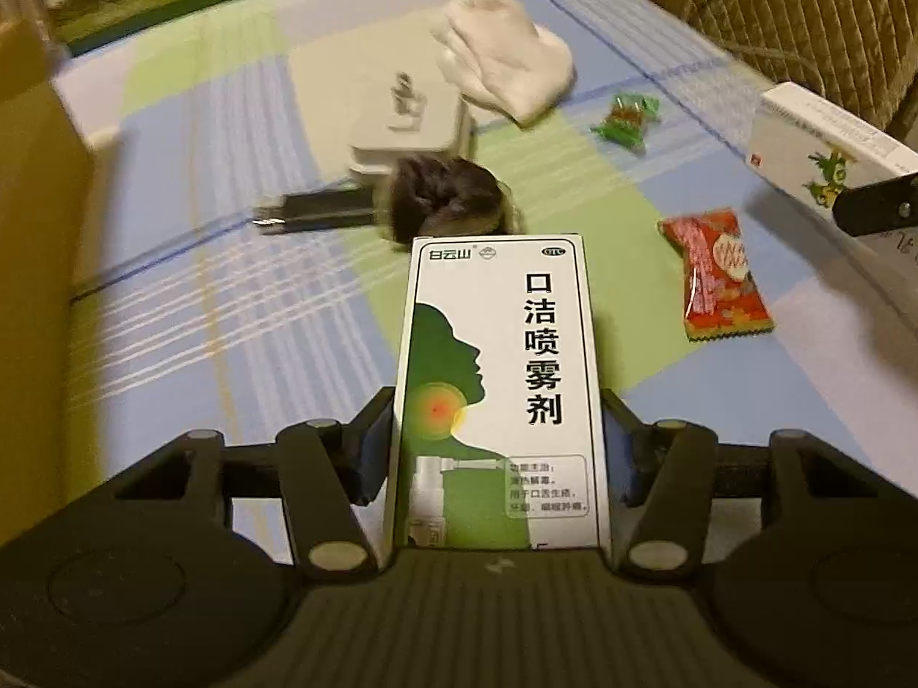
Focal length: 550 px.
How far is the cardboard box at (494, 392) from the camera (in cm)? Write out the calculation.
Physical size ≈ 5.3 cm
Edges: (396, 392), (598, 392)
Size in pixels = 598 − 396 = 202 px
Depth = focal length × physical size / size in pixels = 550 × 5.3 / 202 = 14.4 cm
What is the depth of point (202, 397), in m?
0.21
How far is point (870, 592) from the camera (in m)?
0.04
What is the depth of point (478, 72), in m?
0.31
